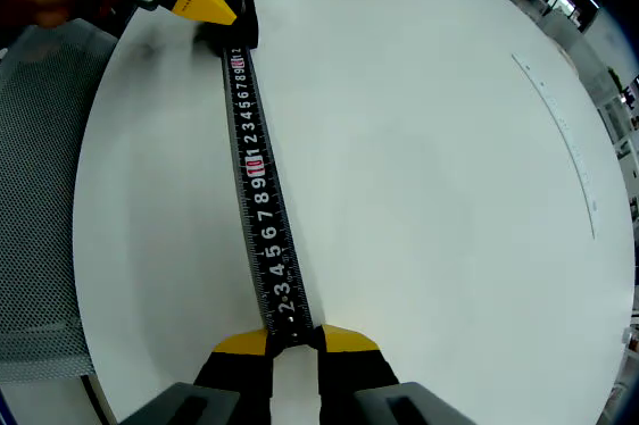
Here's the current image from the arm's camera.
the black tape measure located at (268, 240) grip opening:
0.02 m.
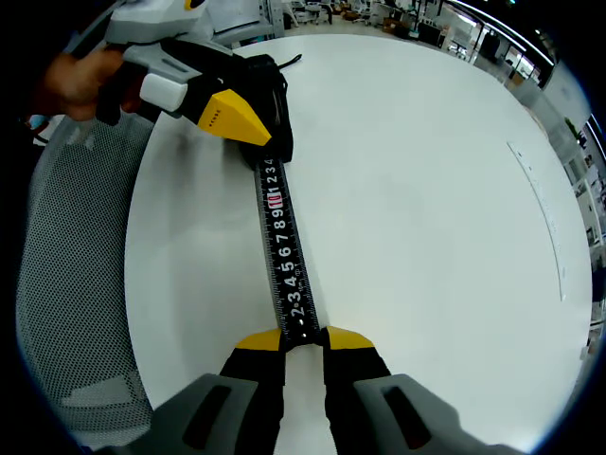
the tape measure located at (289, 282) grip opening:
0.02 m.
